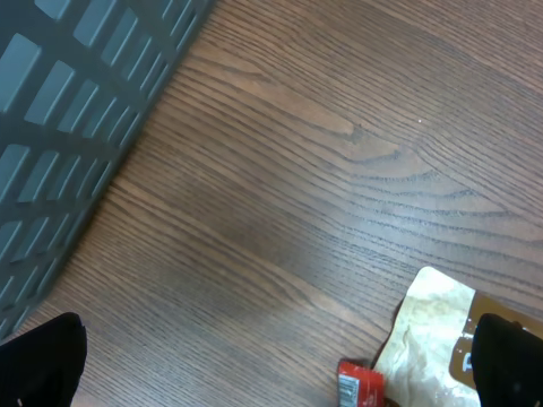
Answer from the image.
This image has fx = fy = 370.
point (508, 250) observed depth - 27.6 centimeters
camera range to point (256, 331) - 28.1 centimeters
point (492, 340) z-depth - 7.8 centimeters
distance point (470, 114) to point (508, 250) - 10.7 centimeters
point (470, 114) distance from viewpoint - 27.9 centimeters
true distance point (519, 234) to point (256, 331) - 21.4 centimeters
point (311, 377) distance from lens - 27.9 centimeters
